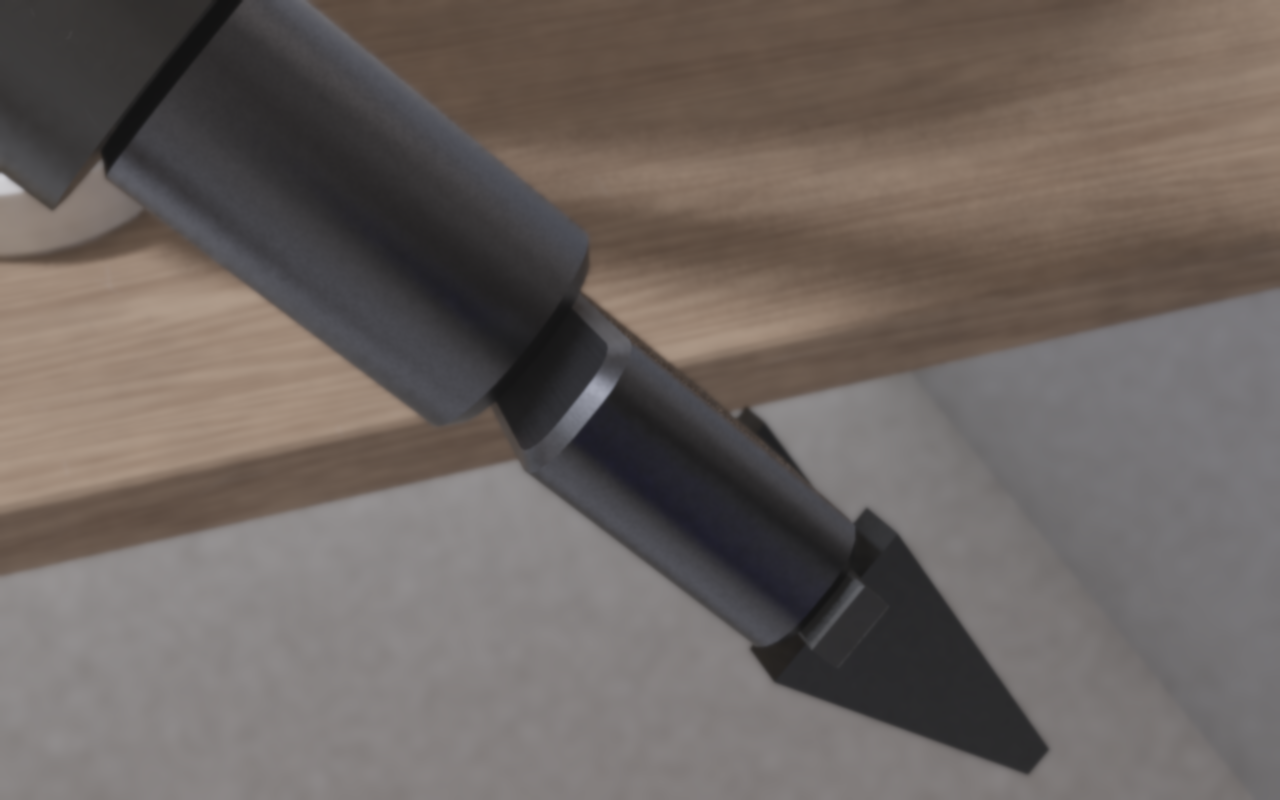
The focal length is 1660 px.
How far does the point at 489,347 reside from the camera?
26.2 centimetres

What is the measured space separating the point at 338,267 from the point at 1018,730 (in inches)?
5.33

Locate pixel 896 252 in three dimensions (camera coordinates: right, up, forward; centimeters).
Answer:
(10.1, 5.8, 65.3)

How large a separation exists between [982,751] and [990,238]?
1.348ft

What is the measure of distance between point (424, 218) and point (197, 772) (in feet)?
4.361

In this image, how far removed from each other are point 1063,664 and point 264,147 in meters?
1.421

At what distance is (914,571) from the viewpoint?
26.0cm

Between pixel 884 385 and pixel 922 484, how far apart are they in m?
0.181

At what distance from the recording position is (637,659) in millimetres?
1582

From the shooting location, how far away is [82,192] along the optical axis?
0.658 metres

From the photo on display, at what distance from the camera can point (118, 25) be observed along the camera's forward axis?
23.3 centimetres

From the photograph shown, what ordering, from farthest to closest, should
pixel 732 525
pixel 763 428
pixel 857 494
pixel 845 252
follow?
pixel 857 494, pixel 845 252, pixel 763 428, pixel 732 525

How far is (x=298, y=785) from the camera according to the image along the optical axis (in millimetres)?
1469

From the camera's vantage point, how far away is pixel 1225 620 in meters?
1.414

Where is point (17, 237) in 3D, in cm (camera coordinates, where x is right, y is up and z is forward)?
(-24.6, 6.4, 65.7)

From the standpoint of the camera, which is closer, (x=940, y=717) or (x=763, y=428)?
(x=940, y=717)

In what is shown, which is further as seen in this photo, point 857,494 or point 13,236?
point 857,494

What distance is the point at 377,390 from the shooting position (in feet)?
1.929

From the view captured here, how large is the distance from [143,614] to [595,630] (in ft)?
1.481

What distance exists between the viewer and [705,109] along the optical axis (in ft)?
2.477

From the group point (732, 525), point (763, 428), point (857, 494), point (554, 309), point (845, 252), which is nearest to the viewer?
point (732, 525)

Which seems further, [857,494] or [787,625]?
[857,494]

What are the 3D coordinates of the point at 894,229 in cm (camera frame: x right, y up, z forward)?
(10.2, 6.9, 66.7)
